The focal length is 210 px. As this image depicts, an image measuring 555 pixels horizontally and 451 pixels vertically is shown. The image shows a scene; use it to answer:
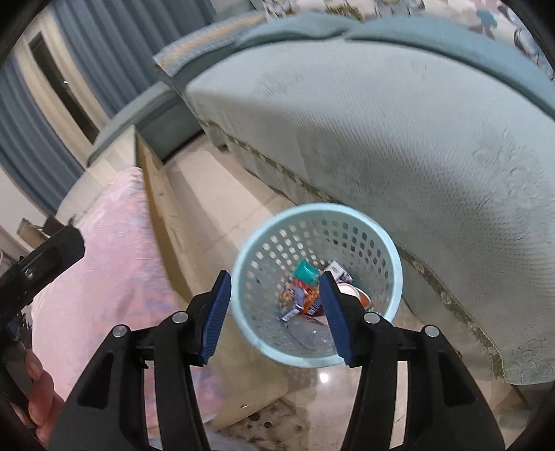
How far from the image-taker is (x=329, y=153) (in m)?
0.328

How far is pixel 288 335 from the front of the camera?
0.371m

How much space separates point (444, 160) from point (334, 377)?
1.690 ft

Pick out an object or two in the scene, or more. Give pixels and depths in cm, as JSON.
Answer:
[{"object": "teal packet", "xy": [307, 273], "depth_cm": 46.1}, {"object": "basket", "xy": [364, 250], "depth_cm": 38.2}]

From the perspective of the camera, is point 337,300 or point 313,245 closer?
point 337,300

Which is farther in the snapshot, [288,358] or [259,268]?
[259,268]

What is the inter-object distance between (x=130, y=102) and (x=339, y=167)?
2285mm

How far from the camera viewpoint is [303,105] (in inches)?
12.26

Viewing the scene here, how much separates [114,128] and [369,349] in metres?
1.495

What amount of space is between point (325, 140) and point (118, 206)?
1.308 ft

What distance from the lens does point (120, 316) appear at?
19.2cm

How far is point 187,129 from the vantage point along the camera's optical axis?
1188 millimetres

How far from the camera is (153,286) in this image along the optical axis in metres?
0.211

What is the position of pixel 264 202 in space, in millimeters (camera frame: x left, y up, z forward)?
(48, 84, 781)

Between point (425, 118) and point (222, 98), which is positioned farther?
point (222, 98)

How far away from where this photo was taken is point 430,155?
0.187m

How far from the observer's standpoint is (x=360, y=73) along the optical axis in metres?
0.294

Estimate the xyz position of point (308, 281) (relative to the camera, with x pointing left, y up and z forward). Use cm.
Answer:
(-7.0, -12.4, 46.3)
